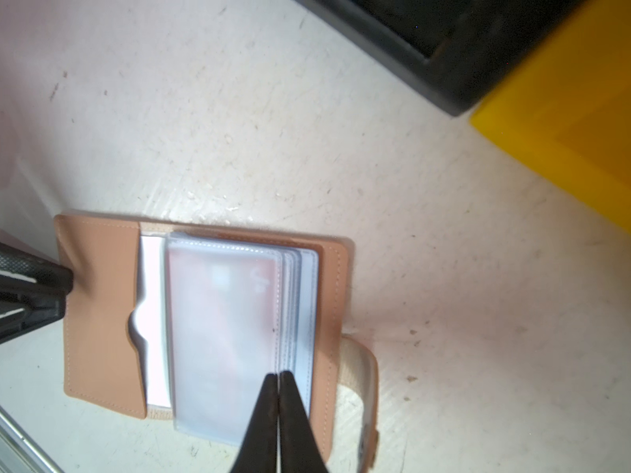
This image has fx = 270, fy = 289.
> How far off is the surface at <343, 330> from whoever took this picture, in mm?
Looks like 121 mm.
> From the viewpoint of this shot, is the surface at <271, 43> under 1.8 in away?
no
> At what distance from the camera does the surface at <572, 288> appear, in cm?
The surface at <572, 288> sits about 10.8 cm away.
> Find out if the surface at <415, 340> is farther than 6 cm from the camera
yes
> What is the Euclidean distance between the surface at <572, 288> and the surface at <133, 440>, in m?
My estimate is 0.233 m.
